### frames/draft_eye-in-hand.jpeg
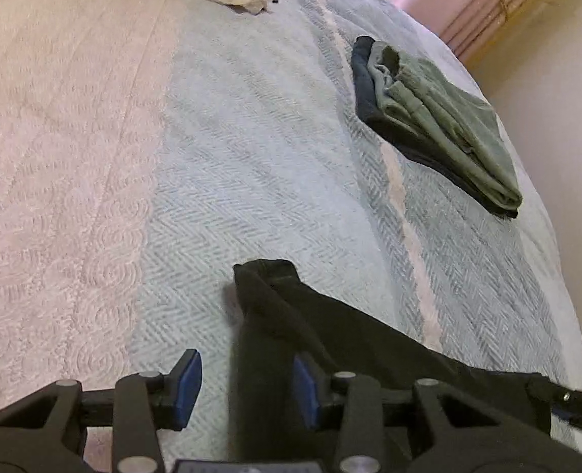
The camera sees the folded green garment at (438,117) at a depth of 50.2 cm.
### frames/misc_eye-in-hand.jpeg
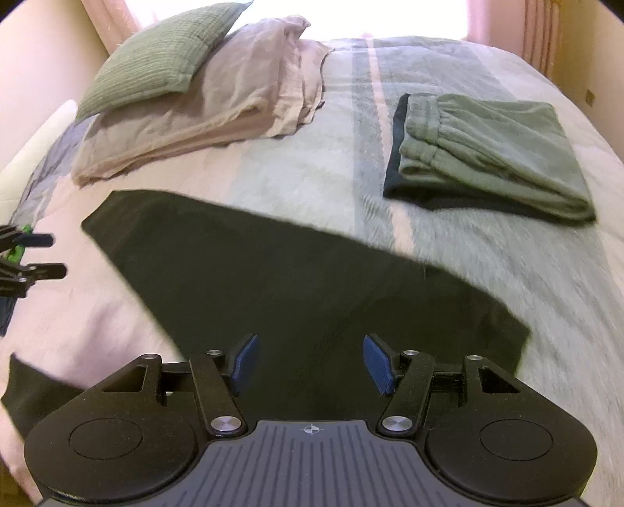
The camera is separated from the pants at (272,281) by 33.6 cm.
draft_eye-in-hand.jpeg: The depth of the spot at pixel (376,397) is 9.0 cm.
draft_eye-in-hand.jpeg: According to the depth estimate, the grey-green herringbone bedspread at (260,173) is 31.4 cm from the camera.
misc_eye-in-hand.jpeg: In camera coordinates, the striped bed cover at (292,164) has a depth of 46.0 cm.
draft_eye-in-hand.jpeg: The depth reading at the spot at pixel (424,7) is 138.4 cm.
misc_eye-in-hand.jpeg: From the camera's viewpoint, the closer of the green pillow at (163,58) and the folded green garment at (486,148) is the folded green garment.
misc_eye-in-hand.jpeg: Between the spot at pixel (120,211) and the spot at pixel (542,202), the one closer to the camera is the spot at pixel (542,202).
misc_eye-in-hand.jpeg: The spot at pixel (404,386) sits 7.0 cm from the camera.
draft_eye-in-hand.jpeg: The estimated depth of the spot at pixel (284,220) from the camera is 29.8 cm.
